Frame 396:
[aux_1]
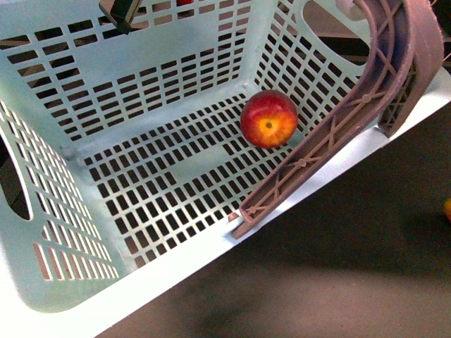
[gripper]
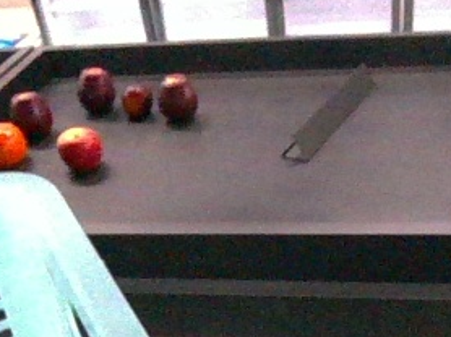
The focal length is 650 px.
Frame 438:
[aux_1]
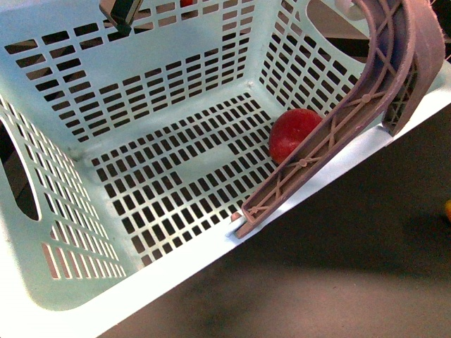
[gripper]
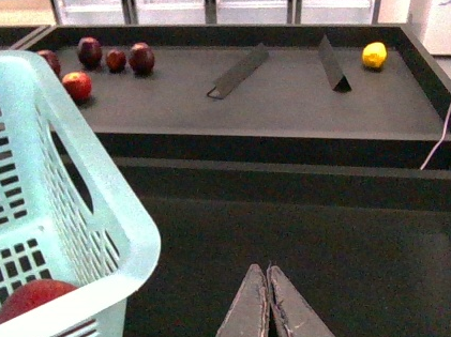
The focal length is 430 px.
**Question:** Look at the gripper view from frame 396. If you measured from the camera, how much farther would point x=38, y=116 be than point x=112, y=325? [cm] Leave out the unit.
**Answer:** 94.8

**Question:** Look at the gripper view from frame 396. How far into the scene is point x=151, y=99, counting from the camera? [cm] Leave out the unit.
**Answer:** 126.8

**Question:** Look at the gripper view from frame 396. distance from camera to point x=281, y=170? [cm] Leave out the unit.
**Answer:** 101.9

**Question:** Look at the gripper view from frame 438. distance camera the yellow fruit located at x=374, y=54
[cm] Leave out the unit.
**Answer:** 119.8

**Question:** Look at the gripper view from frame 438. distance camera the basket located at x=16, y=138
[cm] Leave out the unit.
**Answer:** 41.8

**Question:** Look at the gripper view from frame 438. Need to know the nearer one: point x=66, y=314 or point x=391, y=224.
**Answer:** point x=66, y=314

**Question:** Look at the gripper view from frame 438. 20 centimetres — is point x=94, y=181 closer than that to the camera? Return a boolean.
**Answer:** false

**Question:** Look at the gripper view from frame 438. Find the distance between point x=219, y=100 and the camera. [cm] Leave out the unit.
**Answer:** 106.7

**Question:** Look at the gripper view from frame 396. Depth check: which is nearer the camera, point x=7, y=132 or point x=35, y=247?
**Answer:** point x=35, y=247

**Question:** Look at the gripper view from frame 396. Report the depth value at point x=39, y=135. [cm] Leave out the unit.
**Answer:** 122.0

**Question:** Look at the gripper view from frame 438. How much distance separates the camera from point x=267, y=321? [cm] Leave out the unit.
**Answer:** 8.1

